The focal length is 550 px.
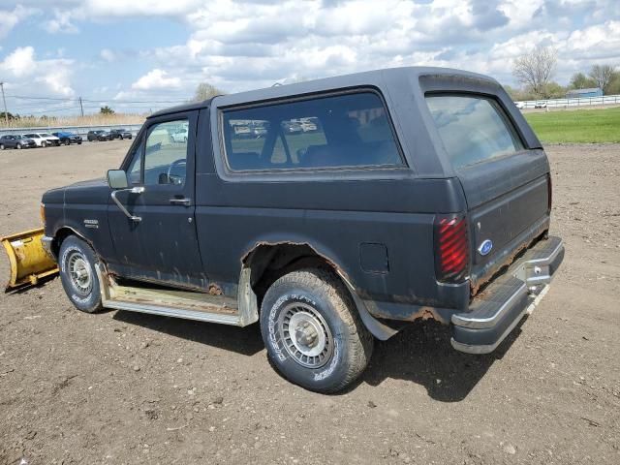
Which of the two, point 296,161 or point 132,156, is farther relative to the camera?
point 132,156

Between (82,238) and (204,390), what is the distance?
251cm

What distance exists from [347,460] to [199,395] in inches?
52.6

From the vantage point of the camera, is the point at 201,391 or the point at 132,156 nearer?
the point at 201,391

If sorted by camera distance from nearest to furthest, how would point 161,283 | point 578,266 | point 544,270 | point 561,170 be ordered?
point 544,270
point 161,283
point 578,266
point 561,170

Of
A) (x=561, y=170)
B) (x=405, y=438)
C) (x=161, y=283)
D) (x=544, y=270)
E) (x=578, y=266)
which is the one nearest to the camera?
(x=405, y=438)

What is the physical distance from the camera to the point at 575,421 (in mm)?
3342

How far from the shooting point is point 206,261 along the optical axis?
14.4ft

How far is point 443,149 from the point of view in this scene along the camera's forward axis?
3.20 meters

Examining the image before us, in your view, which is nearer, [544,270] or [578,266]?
[544,270]

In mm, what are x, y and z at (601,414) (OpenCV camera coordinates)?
(1807, 1127, 3402)

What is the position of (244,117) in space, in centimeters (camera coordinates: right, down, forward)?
(-50, -89, 423)

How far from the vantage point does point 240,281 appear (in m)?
4.15

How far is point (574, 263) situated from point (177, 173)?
4.44 metres

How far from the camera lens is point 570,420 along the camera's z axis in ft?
11.0

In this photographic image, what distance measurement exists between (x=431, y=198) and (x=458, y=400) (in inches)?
59.1

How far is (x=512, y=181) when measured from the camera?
3787mm

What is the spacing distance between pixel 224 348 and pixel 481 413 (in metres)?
2.26

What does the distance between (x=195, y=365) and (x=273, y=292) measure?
3.55 feet

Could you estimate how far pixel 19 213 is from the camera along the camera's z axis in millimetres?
12430

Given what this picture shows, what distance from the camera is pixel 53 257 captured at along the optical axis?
20.1 ft

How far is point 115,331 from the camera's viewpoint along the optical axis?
17.6 ft

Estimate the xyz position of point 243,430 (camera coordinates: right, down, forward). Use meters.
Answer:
(-0.43, 1.28, 3.53)
